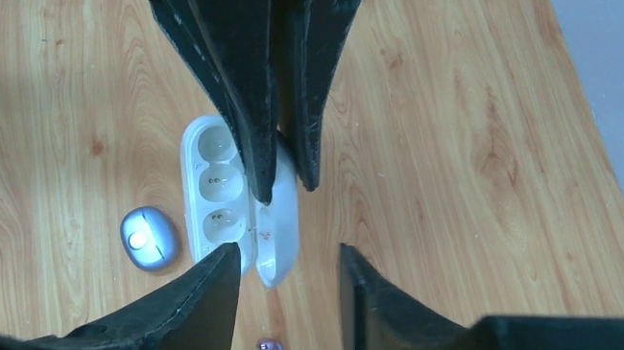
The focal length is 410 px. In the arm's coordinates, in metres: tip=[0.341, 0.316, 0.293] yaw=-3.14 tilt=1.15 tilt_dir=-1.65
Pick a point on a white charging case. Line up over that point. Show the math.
White charging case: pixel (228, 217)
Going straight down, the gripper lands at: (283, 257)
Offset right in the picture ≈ -0.021 m
Offset up in the picture ≈ 0.016 m
Picture right, in the arm's axes = (cos(yaw), sin(yaw)) = (cos(-3.14), sin(-3.14)) = (-1.000, -0.002)
Picture up, in the arm's axes = (-sin(yaw), cos(yaw)) = (0.002, -1.000)
Move = offset right · picture right + offset up · picture up = -0.021 · (-1.000, -0.002) + 0.016 · (0.002, -1.000) = (0.021, -0.016) m
Goal = tip + move = (0.341, 0.316) + (0.021, -0.016) = (0.362, 0.300) m
Distance to move = √(0.021² + (-0.016)²) = 0.026 m
Lined up before moving (within 0.02 m)? 0.026 ≥ 0.02, so no
